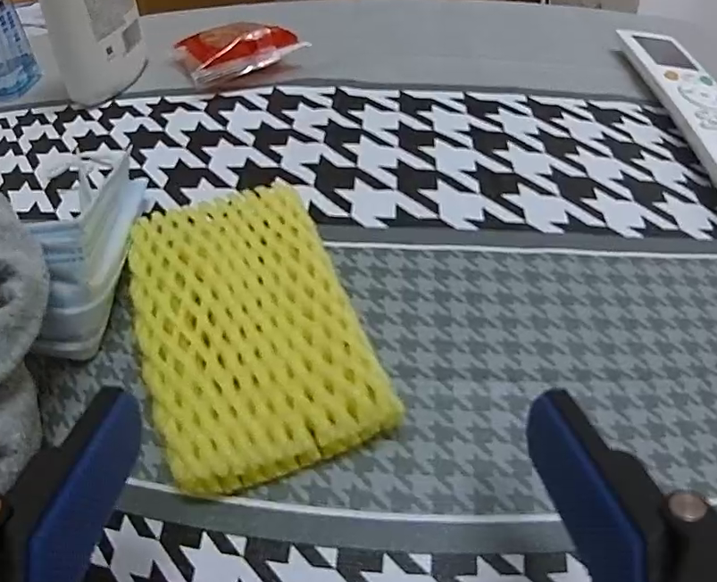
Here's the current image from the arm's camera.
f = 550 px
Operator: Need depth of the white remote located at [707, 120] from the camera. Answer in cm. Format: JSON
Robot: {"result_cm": 23.1}
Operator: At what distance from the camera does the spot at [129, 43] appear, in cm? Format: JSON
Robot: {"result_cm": 30.6}
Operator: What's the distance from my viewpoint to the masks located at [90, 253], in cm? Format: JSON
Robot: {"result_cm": 16.5}
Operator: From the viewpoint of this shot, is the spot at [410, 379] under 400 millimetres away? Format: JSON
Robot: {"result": true}
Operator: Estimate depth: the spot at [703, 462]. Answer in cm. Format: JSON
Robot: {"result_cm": 13.9}
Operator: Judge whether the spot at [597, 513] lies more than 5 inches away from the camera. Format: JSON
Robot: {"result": false}
